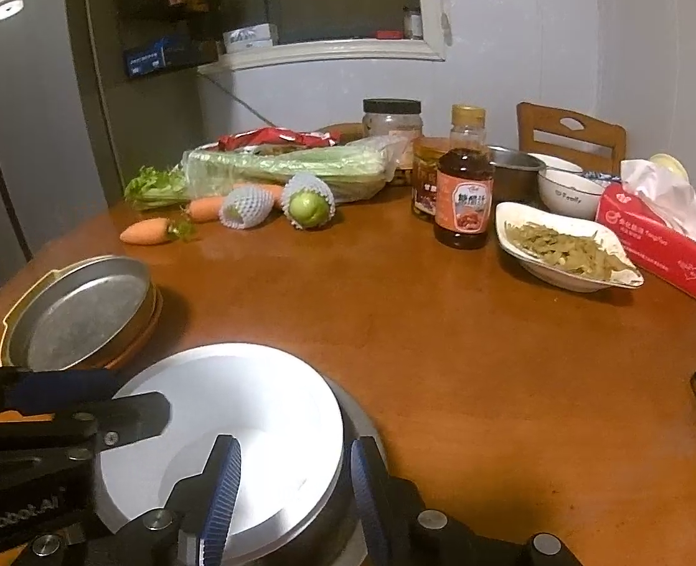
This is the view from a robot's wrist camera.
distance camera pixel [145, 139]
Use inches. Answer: 40.7
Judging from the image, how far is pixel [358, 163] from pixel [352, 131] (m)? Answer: 0.940
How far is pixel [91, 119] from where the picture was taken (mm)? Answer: 775
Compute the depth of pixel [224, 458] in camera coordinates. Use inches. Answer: 3.8
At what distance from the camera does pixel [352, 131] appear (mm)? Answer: 1328
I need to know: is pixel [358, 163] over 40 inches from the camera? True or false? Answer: False.
